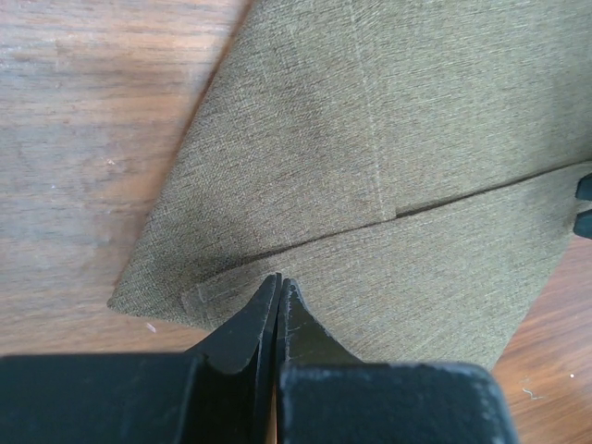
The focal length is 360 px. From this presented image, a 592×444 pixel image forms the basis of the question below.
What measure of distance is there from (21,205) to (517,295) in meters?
0.287

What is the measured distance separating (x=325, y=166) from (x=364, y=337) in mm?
97

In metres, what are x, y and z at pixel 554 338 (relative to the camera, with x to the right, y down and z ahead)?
(0.217, 0.097, 0.306)

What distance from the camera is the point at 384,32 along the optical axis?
0.158m

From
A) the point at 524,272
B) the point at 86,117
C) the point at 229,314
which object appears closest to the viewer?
the point at 86,117

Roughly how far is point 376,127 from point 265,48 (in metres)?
0.064

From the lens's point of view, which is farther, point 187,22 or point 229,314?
point 229,314

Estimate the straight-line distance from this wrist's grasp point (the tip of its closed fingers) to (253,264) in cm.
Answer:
2.2

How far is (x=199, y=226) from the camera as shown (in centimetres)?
14.9

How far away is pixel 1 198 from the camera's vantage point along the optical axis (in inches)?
5.12

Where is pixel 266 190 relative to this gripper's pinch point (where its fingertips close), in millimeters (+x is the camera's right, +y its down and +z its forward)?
(-7, -40, 10)

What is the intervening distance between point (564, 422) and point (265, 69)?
1.502ft

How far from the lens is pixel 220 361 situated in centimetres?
6.8

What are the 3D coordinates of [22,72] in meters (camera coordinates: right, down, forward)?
(-0.094, -0.051, 0.120)

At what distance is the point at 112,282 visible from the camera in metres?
0.155

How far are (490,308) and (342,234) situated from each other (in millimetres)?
131

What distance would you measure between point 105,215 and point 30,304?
0.160 feet

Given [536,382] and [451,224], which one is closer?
[451,224]

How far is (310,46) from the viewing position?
0.141 m

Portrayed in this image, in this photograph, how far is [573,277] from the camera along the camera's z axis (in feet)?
0.930

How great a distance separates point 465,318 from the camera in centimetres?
23.3

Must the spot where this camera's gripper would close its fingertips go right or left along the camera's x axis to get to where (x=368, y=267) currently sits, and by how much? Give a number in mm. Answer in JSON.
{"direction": "right", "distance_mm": 45}

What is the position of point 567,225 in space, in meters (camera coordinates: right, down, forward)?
(0.188, 0.000, 0.252)

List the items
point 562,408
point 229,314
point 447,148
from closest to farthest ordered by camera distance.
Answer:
point 229,314 → point 447,148 → point 562,408

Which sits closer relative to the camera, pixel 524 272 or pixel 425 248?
pixel 425 248

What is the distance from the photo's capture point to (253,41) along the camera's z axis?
133 mm

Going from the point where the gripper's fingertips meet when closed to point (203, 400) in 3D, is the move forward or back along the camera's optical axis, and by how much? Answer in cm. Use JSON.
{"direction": "back", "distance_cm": 10.7}
